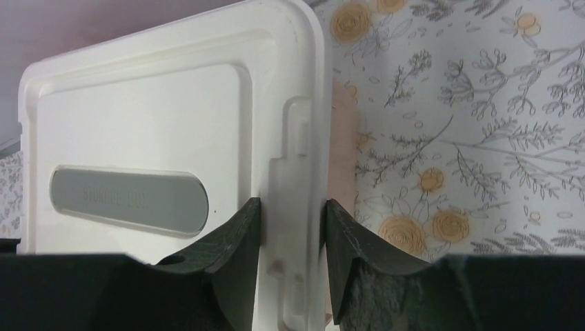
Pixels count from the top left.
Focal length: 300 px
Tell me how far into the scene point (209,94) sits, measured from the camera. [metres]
0.158 metres

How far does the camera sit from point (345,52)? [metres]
0.282 metres

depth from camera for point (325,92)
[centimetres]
12.9 centimetres

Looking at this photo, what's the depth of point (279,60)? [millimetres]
133 millimetres

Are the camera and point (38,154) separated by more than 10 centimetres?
Yes

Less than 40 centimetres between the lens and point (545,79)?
Yes

